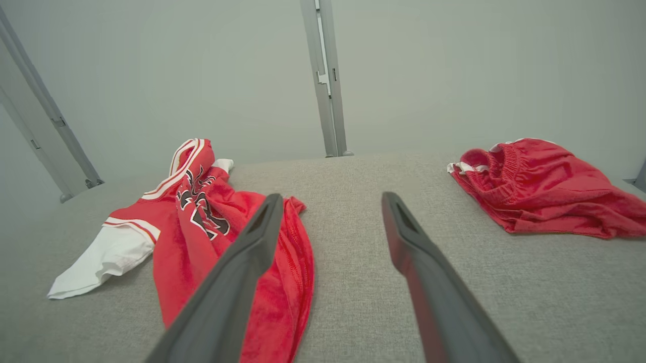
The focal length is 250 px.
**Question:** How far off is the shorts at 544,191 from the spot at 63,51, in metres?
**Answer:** 1.297

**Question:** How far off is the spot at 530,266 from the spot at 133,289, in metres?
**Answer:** 0.401

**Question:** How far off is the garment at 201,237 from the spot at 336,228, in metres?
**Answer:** 0.147

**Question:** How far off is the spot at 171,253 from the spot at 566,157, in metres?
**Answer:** 0.504

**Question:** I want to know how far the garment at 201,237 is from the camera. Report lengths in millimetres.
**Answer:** 253

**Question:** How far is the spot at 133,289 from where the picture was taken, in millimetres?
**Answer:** 266

